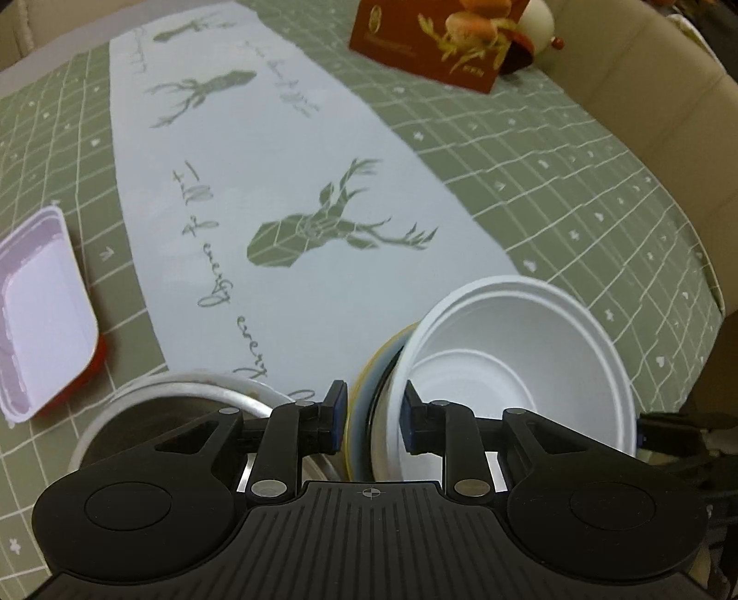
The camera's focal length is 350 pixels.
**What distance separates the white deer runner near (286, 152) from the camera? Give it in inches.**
11.8

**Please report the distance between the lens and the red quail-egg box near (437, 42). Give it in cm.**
38.6

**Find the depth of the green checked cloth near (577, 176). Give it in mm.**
396

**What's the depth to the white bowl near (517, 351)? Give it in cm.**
19.8

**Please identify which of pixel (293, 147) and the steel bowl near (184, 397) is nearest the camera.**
steel bowl near (184, 397)

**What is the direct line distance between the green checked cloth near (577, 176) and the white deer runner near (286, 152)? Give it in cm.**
38.0

